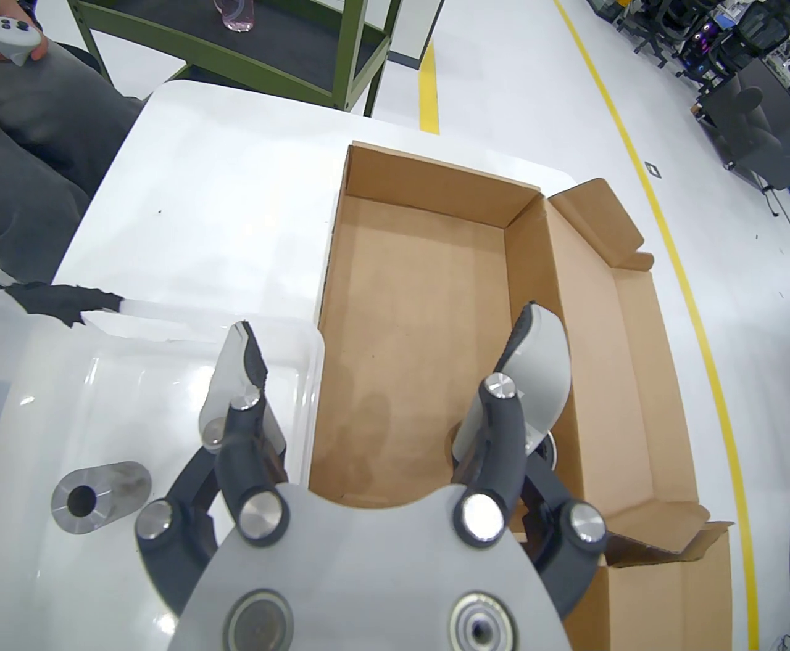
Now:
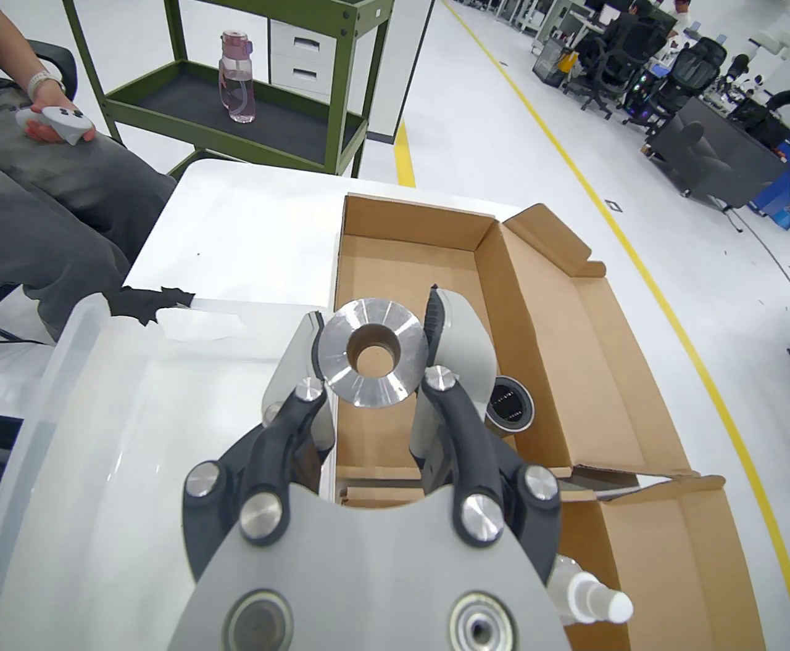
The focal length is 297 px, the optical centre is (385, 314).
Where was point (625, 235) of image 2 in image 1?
[660, 205]
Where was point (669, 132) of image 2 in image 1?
[725, 94]
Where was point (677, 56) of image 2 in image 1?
[747, 8]
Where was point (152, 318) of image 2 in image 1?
[76, 320]
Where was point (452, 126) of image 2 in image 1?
[486, 54]
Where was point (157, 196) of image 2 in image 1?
[120, 127]
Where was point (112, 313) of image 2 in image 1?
[28, 311]
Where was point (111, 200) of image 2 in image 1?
[71, 129]
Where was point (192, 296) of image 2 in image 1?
[120, 298]
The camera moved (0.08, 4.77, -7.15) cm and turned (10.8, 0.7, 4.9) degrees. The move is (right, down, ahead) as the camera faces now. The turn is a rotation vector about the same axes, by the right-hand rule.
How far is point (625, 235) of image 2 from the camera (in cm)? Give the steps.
In image 1: (660, 205)
Lens distortion: too large to triangulate
Depth by eye ≈ 181.5 cm
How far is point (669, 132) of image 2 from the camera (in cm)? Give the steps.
In image 1: (725, 94)
Lens distortion: too large to triangulate
Depth by eye ≈ 253.4 cm
